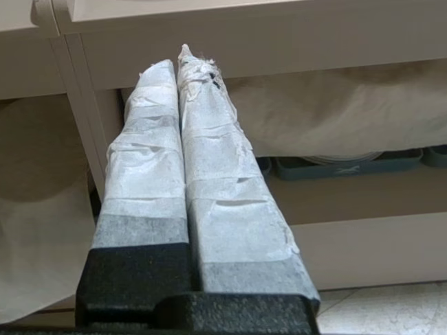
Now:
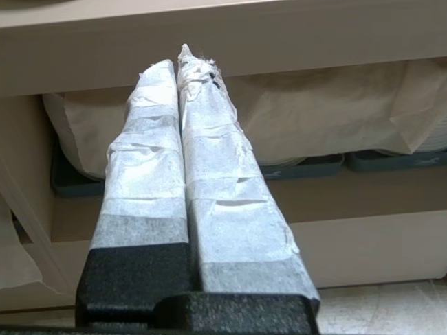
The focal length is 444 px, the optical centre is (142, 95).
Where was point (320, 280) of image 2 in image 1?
[384, 277]
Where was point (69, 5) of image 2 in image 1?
out of view
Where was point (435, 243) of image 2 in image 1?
out of view
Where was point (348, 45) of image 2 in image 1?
out of view
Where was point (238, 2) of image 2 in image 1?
out of view
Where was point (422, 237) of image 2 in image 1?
out of view
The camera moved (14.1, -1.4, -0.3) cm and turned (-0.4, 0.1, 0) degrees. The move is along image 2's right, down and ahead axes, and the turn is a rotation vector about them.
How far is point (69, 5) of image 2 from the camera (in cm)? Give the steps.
Match in image 1: out of view, so can't triangulate
Depth by eye ~ 41.7 cm
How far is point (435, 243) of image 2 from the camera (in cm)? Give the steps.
Match in image 1: out of view, so can't triangulate
Depth by eye ~ 89.2 cm
